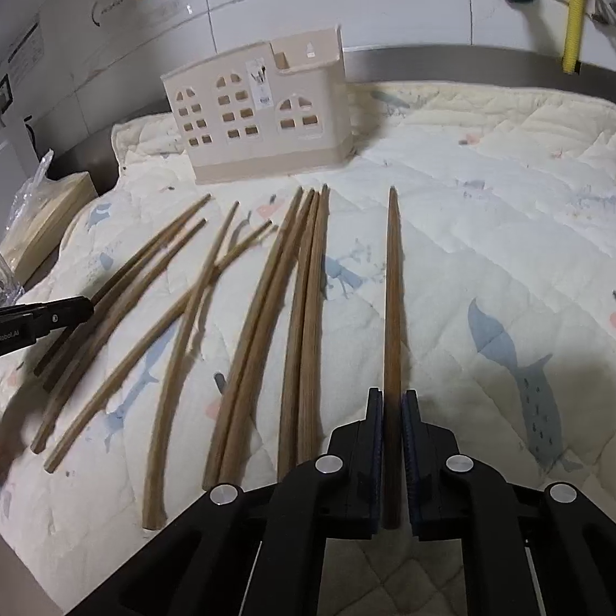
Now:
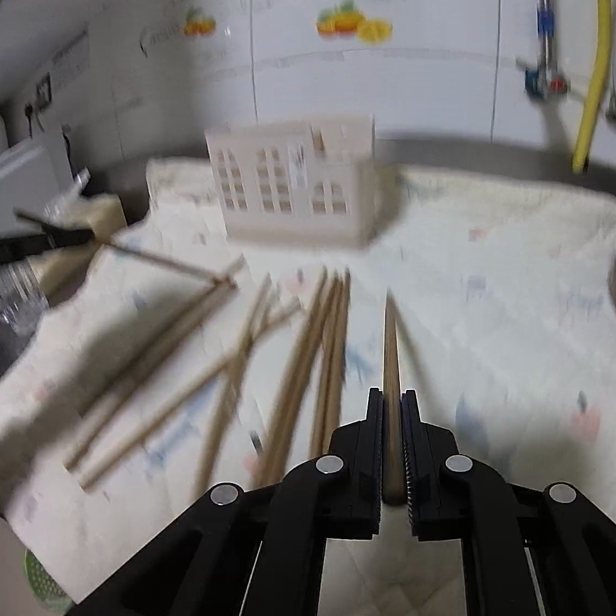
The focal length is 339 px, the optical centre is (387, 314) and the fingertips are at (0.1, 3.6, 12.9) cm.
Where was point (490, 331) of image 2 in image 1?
[496, 228]
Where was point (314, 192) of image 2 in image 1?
[280, 110]
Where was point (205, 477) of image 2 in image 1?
[163, 430]
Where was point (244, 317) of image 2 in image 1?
[209, 247]
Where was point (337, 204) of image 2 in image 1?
[308, 119]
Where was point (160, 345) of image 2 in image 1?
[124, 298]
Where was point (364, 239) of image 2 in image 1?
[342, 155]
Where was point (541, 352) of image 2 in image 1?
[560, 247]
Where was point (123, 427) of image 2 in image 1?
[85, 394]
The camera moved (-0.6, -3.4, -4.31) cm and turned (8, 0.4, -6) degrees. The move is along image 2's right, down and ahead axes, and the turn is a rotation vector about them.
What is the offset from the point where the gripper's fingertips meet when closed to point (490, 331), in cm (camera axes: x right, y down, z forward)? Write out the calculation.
In image 1: (496, 228)
Lens distortion: too large to triangulate
Depth by eye ≈ 26.6 cm
Right of the camera ≈ 8.3 cm
Down from the camera ≈ 1.4 cm
Offset = (right, down, depth) - fingertips = (8.3, 1.4, 26.6) - (0.1, 3.6, 12.9) = (8.2, -2.2, 13.7) cm
Between the fingers? no
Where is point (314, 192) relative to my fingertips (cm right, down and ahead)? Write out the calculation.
In image 1: (280, 110)
Lens distortion: too large to triangulate
Depth by eye ≈ 32.4 cm
Right of the camera ≈ -7.5 cm
Down from the camera ≈ -12.5 cm
Offset = (right, down, depth) - fingertips = (-7.5, -12.5, 32.4) - (0.1, 3.6, 12.9) = (-7.6, -16.1, 19.5) cm
Between the fingers? no
